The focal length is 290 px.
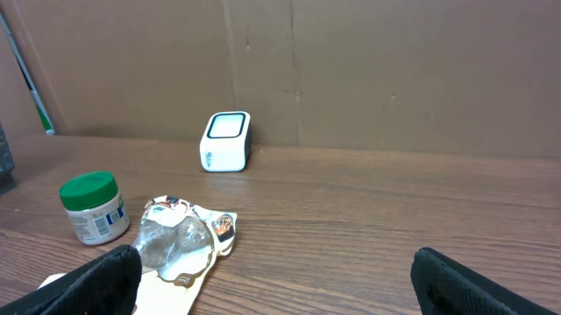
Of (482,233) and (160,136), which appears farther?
(160,136)

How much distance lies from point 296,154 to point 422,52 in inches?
12.21

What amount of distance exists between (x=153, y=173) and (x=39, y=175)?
0.901ft

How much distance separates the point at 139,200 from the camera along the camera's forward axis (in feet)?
1.63

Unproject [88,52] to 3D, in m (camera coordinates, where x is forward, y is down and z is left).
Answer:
(0.745, -0.274, 0.502)

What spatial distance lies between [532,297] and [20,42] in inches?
47.41

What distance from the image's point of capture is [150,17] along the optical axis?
64.6cm

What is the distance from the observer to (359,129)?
611mm

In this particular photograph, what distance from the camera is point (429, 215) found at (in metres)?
0.41

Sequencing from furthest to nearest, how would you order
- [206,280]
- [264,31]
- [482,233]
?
1. [264,31]
2. [482,233]
3. [206,280]

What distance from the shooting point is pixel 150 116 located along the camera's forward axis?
2.526 ft

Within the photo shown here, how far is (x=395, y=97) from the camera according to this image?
561 mm

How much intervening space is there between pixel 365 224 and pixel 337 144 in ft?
0.90

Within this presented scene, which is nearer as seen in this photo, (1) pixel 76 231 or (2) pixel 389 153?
(1) pixel 76 231

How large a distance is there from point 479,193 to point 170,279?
1.512ft

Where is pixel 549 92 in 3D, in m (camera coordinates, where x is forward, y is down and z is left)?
(0.485, -0.110, -0.467)

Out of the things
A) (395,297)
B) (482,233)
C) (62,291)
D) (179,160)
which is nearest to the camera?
(62,291)

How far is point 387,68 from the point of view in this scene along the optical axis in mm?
544

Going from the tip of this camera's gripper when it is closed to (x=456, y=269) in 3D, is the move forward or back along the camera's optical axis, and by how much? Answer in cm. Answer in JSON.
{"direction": "back", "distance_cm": 2.0}

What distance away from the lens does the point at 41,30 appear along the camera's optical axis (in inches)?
29.86

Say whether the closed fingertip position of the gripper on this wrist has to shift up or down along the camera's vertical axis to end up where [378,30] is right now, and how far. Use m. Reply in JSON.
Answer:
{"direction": "up", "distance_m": 0.268}

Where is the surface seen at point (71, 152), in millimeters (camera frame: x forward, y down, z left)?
(737, -10, 540)

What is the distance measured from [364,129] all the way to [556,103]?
1.057 ft

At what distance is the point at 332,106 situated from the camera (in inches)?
23.88

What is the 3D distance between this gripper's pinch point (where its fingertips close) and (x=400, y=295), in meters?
0.26

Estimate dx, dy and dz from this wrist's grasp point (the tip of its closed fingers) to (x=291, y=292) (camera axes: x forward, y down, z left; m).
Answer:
(0.210, 0.112, -0.015)

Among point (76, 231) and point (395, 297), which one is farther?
point (76, 231)
